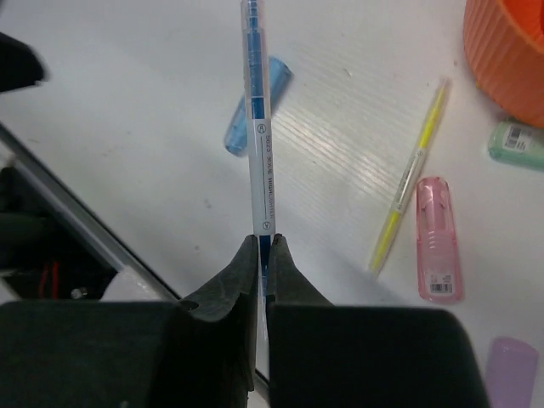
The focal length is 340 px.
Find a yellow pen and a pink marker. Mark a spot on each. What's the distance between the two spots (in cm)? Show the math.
Yellow pen: at (401, 200), depth: about 23.8 cm
Pink marker: at (439, 269), depth: about 22.0 cm
Gap across the image: about 5.0 cm
Depth gap = 23.8 - 22.0 = 1.8 cm
Straight-line distance = sqrt(gap across the image^2 + depth gap^2) = sqrt(5.0^2 + 1.8^2) = 5.3 cm
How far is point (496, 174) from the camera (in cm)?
22.3
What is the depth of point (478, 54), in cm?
18.8
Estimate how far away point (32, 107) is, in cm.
38.1
